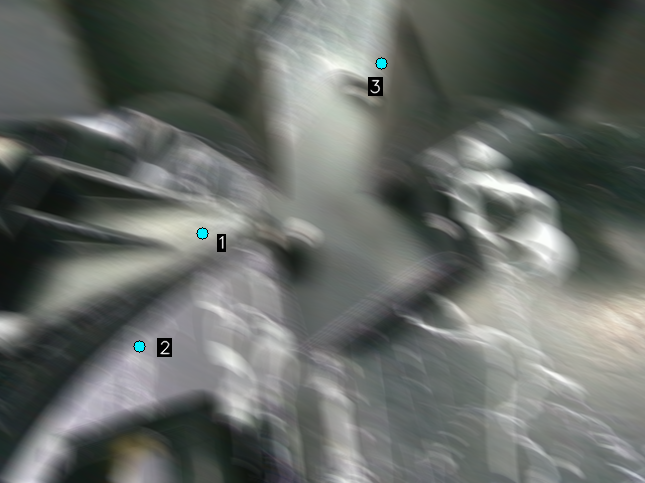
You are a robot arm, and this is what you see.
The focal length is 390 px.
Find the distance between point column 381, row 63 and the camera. 0.115 m
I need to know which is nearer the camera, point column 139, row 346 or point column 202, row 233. Point column 202, row 233
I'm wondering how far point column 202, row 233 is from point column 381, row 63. 0.082 m
